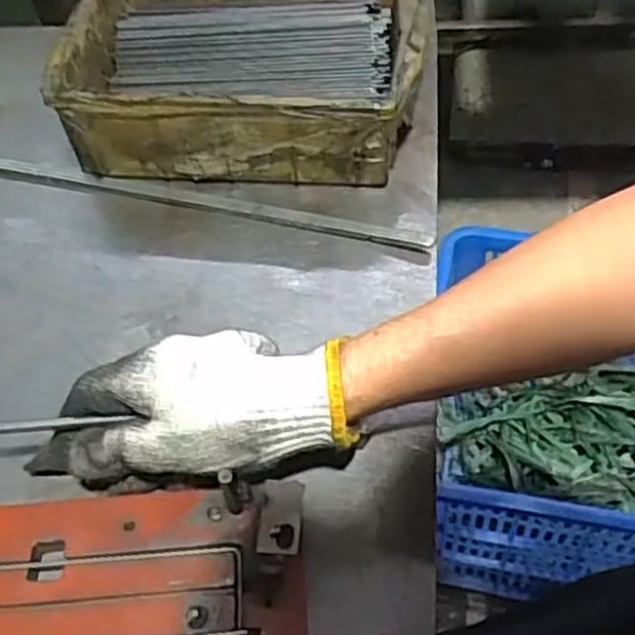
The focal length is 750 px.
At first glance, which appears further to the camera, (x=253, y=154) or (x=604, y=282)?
(x=253, y=154)

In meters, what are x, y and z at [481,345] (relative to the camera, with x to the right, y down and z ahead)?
(0.078, 0.013, 0.356)

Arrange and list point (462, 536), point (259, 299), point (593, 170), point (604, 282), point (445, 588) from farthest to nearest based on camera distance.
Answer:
point (593, 170) → point (445, 588) → point (462, 536) → point (259, 299) → point (604, 282)

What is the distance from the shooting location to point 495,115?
1531 millimetres

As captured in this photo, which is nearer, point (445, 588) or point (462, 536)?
point (462, 536)

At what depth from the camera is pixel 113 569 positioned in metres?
0.368

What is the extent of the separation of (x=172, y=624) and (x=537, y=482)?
0.815m

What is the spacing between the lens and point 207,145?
20.19 inches

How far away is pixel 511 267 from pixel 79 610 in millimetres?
260

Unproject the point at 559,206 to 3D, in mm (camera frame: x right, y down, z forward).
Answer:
(476, -218, 1457)

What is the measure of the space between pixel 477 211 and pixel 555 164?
0.631 feet

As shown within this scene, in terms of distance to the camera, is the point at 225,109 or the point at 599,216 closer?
the point at 599,216

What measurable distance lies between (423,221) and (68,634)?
31.8 centimetres

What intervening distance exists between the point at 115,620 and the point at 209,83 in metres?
0.371

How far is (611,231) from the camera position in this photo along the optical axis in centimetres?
35.1

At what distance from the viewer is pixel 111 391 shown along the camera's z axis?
364mm

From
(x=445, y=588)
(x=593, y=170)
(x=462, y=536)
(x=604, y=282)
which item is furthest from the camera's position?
(x=593, y=170)

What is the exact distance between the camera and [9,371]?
17.91 inches

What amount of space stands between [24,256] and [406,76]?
0.917 ft

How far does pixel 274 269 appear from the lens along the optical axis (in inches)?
19.11

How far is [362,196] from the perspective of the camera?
52.1cm

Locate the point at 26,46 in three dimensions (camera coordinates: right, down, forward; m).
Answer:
(-0.263, -0.245, 0.680)

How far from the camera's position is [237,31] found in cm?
56.5
